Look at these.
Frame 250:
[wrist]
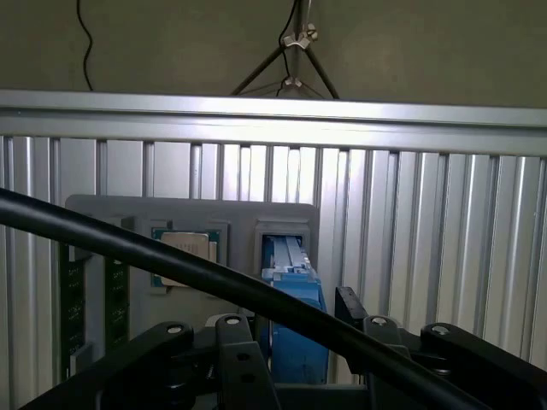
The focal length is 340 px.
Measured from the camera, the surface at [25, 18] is 1115 mm away.
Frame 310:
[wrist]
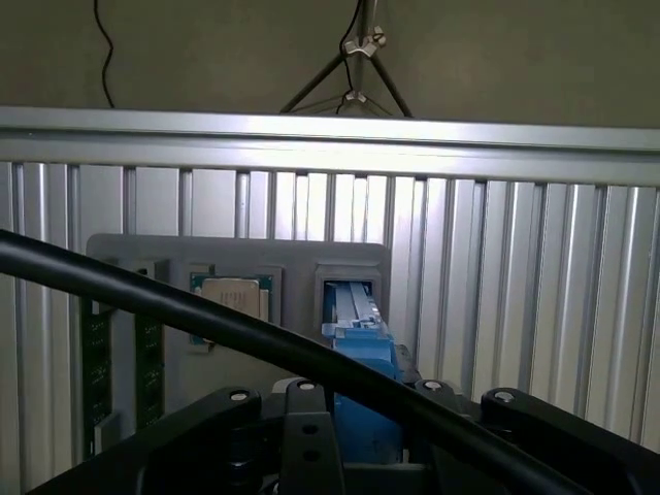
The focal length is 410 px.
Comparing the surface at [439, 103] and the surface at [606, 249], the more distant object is the surface at [439, 103].
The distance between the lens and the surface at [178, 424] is 90 mm.
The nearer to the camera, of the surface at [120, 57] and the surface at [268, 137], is the surface at [268, 137].
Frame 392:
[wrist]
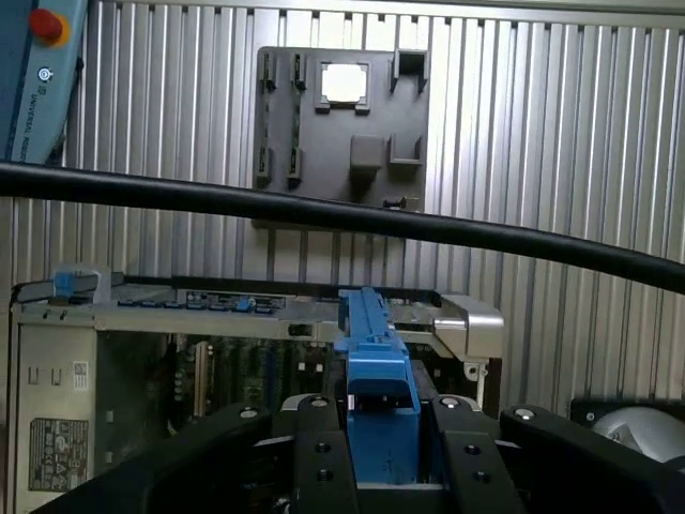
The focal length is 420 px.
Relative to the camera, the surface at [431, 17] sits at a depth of 504 mm.
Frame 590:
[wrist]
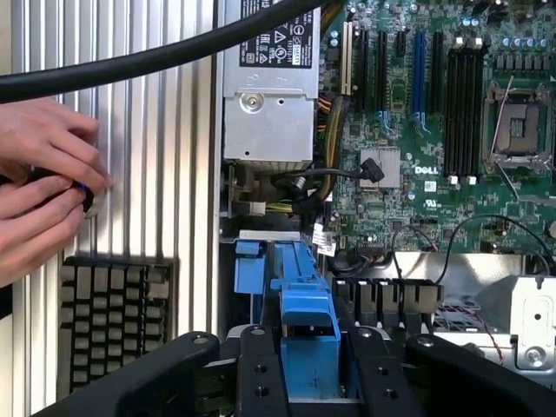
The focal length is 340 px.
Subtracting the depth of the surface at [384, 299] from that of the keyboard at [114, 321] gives 65 mm.
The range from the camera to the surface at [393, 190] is 389 mm.
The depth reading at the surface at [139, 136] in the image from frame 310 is 276 mm.
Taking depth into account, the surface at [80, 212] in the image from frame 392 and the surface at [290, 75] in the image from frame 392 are 307 mm apart.
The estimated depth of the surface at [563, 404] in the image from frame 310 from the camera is 281 mm.
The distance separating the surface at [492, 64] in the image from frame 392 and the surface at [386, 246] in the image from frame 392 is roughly 254 mm.
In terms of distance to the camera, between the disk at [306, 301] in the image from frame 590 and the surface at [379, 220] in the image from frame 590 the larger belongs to the surface at [379, 220] in the image from frame 590.
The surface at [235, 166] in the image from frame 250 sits 275 mm from the camera.
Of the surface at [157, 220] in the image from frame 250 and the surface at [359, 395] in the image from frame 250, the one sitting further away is the surface at [157, 220] in the image from frame 250.
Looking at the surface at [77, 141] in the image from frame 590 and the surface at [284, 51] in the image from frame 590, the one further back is the surface at [77, 141] in the image from frame 590.
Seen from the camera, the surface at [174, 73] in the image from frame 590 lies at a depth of 404 mm.
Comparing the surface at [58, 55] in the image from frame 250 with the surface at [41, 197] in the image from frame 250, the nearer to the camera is the surface at [41, 197] in the image from frame 250.
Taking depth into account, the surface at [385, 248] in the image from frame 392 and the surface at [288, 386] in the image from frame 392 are 204 mm apart.
